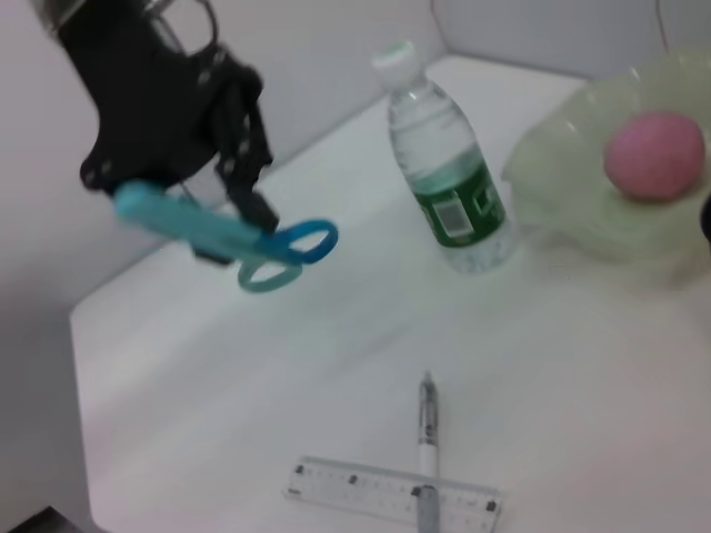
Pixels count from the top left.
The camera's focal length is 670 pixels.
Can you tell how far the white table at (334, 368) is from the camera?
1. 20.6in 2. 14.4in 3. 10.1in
1
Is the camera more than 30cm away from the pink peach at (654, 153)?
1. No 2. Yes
2
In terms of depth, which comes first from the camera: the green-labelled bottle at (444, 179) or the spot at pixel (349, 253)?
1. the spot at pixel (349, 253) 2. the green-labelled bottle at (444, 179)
2
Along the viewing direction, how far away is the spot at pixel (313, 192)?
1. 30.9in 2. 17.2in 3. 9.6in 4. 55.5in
1
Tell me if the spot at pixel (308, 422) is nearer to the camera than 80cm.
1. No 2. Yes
2
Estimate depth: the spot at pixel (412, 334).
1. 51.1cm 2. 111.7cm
1
